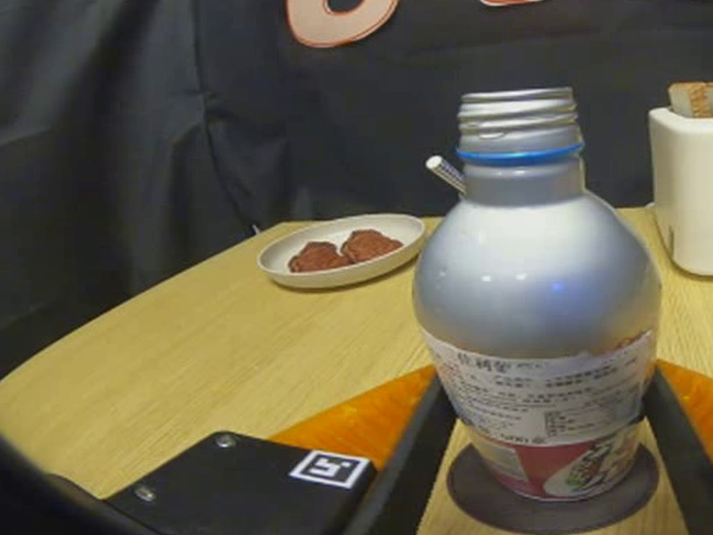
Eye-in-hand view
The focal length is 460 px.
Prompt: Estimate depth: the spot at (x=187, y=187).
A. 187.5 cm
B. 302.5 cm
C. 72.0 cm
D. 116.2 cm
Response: D

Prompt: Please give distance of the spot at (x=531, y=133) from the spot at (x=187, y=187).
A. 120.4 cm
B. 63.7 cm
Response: A

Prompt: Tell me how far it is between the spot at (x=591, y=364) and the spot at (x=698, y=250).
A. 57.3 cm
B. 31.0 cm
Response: B

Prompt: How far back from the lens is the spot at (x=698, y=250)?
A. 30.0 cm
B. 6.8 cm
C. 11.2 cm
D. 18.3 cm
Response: A

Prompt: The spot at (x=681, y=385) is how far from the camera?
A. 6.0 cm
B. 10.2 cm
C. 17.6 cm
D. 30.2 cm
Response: B

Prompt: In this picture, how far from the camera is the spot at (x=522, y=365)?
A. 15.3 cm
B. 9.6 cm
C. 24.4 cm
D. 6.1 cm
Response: B

